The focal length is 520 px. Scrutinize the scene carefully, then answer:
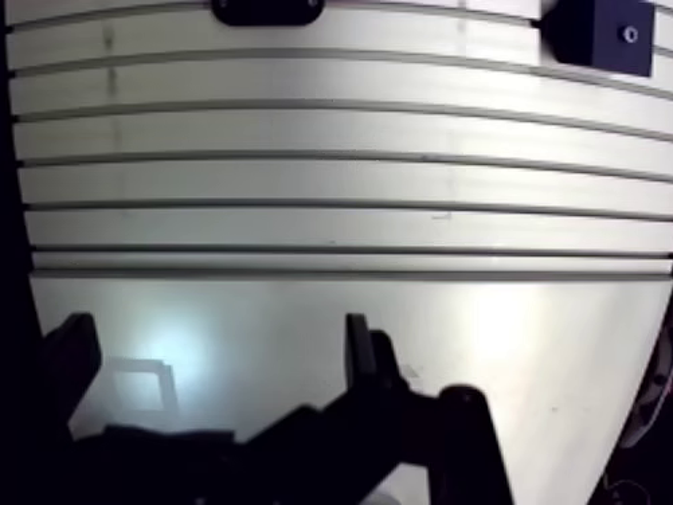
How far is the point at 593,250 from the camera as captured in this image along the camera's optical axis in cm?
55.8

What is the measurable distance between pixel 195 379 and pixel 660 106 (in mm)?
636

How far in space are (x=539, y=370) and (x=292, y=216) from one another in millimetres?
364

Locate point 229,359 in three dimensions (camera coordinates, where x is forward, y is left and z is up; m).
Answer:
(0.569, 0.122, -0.121)

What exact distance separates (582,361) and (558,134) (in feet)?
0.97

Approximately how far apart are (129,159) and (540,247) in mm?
455

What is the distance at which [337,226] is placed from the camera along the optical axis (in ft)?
1.73

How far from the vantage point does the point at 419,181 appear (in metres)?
0.52

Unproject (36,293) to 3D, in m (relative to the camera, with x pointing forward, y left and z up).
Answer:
(0.517, 0.342, -0.045)

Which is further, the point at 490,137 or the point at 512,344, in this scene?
the point at 512,344

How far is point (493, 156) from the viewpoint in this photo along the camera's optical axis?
51.1 centimetres

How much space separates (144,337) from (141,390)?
78 millimetres

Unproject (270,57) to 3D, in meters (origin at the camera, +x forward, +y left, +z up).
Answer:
(0.466, 0.061, 0.187)

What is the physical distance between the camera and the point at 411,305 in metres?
0.56

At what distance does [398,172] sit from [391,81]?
9.2 cm

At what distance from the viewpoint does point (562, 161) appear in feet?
1.69

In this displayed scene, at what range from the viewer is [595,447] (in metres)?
0.67

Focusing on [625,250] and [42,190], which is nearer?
[42,190]

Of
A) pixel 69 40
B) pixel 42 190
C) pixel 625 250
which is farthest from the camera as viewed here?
pixel 625 250

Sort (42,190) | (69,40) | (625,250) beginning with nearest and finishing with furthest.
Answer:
1. (69,40)
2. (42,190)
3. (625,250)

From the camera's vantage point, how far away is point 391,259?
1.797ft

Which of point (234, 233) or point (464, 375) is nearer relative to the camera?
point (234, 233)

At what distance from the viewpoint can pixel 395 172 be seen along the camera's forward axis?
1.680 ft
